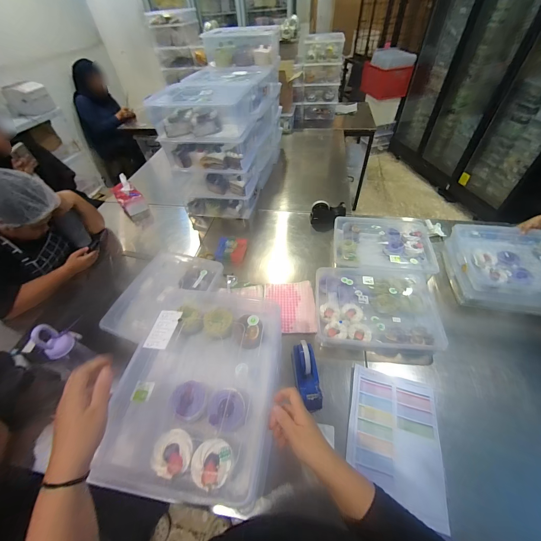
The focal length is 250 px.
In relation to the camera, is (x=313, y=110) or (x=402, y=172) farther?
(x=402, y=172)

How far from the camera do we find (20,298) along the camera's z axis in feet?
2.779

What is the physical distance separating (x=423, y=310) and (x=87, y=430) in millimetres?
822

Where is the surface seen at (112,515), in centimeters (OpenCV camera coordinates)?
(-55.6, 86.5, 87.3)

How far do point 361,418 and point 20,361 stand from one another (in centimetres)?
98.2

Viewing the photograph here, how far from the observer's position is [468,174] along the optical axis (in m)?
1.988

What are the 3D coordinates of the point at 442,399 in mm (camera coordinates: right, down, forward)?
(444, 331, 637)

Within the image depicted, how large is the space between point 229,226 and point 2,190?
30.80 inches

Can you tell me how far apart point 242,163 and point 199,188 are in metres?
0.274

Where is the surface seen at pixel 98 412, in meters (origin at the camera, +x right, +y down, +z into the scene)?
(-0.228, 0.188, 0.328)

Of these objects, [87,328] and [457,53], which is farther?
[457,53]

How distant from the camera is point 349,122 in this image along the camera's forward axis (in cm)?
187.8

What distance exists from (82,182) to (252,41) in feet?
5.096

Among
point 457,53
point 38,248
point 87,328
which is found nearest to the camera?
point 87,328

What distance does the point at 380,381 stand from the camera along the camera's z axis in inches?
26.73

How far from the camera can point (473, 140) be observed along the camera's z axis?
6.201 ft

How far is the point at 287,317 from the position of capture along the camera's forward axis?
0.828 meters

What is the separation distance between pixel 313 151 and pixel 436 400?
6.591 feet

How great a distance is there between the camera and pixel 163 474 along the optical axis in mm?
387

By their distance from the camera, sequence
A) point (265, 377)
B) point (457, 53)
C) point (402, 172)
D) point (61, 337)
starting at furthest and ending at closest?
1. point (402, 172)
2. point (457, 53)
3. point (61, 337)
4. point (265, 377)

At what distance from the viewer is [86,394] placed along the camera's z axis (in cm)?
33.7

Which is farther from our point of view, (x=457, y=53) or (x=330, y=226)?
(x=457, y=53)

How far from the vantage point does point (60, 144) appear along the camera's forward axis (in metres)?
1.699
